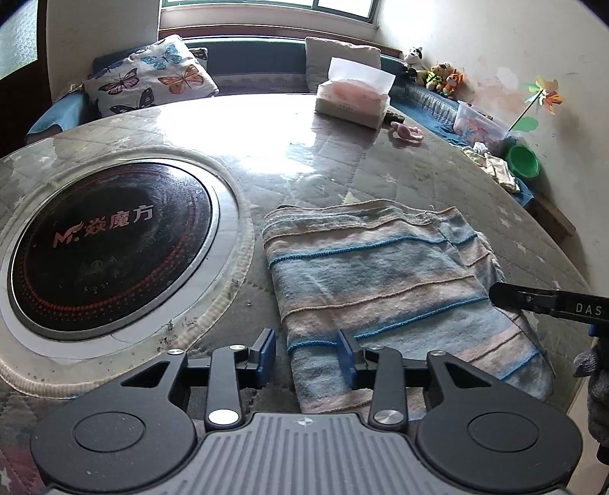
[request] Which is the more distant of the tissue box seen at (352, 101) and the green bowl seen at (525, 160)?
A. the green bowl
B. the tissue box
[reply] A
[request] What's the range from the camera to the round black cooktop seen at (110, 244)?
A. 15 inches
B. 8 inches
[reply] B
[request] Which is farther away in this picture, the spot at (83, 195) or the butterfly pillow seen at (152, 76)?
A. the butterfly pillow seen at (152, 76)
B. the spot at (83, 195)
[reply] A
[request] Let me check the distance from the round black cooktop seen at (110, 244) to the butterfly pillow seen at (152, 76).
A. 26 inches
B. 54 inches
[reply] B
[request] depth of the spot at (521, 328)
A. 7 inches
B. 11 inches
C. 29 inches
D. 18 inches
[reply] A
